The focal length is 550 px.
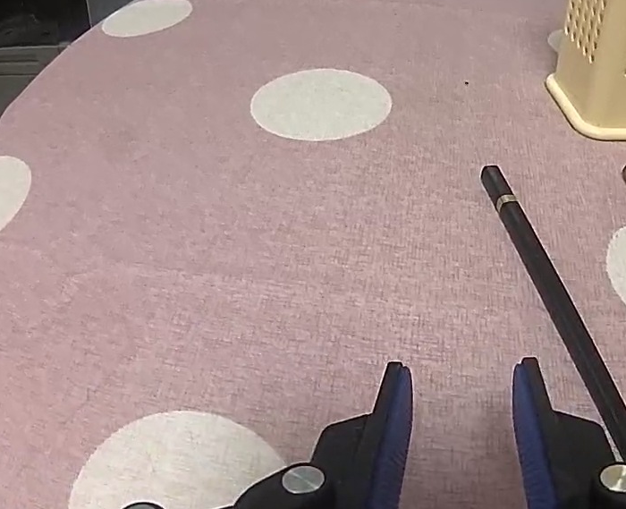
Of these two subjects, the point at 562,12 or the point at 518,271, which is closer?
the point at 518,271

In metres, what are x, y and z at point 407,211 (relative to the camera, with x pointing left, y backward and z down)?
(-0.036, -0.207, -0.016)

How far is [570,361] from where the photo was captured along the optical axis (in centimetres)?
15.5

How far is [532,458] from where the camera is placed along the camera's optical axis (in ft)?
0.28

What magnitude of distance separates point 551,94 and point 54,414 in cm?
27.3

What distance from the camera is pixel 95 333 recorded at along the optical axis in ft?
0.58

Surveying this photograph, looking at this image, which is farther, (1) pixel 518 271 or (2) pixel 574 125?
(2) pixel 574 125

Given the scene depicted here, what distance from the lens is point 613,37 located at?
19.9 cm

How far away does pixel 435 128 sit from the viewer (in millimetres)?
245

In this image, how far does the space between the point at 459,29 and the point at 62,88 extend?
0.836 ft

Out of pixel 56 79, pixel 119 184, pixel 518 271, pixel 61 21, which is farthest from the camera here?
pixel 61 21

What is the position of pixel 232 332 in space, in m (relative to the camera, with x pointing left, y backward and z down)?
(0.027, -0.175, 0.025)

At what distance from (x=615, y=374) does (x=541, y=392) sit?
2.80 inches

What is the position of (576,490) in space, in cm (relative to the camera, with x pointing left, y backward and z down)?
(-3.8, -7.1, 3.7)

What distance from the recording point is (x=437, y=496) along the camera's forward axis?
13.2cm

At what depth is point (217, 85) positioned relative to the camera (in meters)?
0.29

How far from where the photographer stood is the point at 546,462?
0.256 feet

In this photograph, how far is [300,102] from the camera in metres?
0.27

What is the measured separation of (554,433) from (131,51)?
1.099 ft

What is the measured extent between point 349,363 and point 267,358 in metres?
0.03

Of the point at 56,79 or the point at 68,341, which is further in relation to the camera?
the point at 56,79

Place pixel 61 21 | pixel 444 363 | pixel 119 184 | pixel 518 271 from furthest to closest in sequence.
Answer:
1. pixel 61 21
2. pixel 119 184
3. pixel 518 271
4. pixel 444 363
